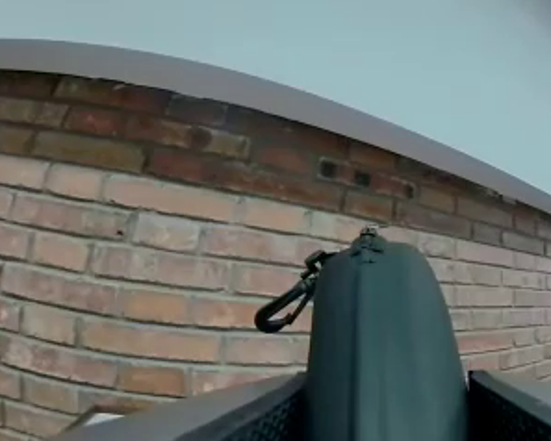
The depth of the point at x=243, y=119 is 22 in.
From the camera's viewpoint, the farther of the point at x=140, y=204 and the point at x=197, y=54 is the point at x=140, y=204.
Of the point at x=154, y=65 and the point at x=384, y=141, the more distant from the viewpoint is the point at x=384, y=141.
